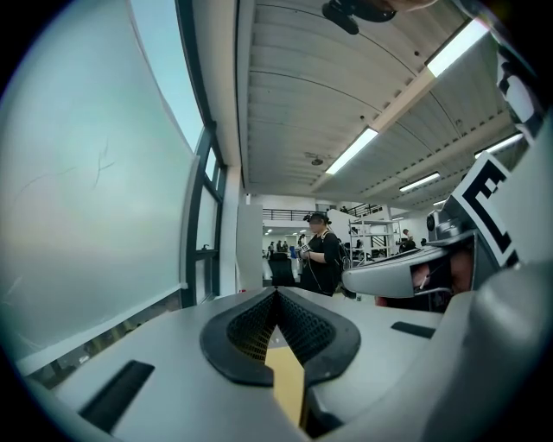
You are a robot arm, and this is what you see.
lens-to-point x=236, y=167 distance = 2.16 m
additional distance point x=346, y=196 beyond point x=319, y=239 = 2.39 m
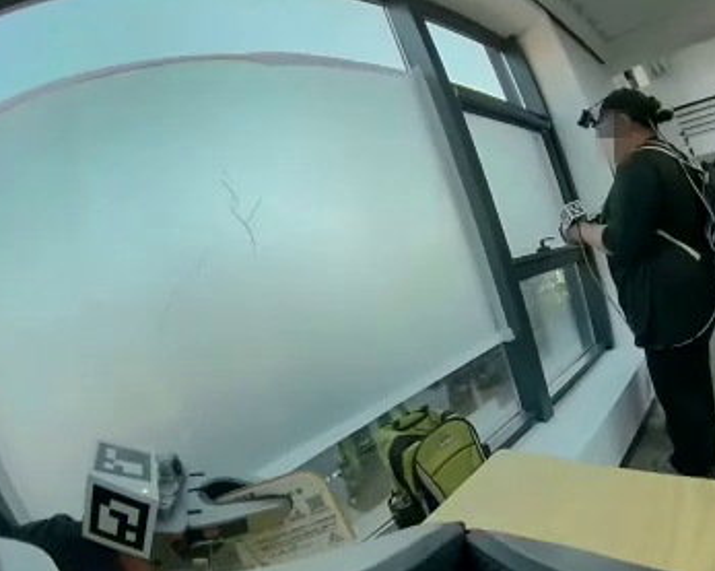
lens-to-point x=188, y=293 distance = 0.77 m
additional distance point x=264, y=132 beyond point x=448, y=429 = 0.27 m
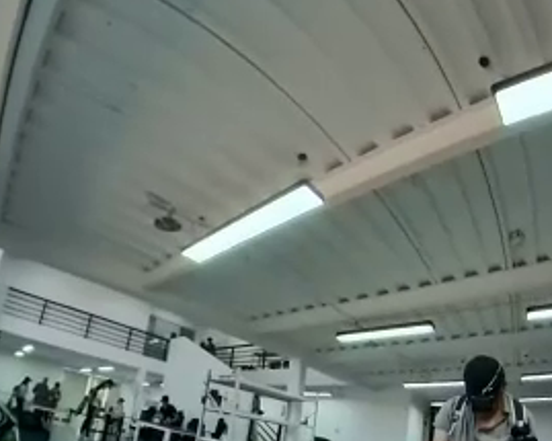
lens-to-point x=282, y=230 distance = 2.78 m
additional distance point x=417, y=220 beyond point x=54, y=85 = 1.06 m
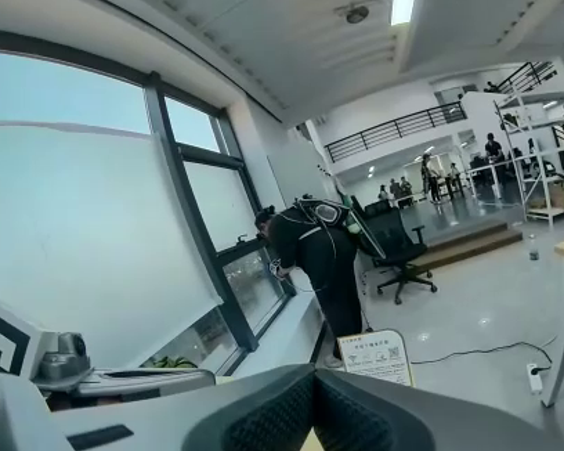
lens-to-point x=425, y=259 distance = 2.14 m
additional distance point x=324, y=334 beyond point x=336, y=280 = 0.43 m
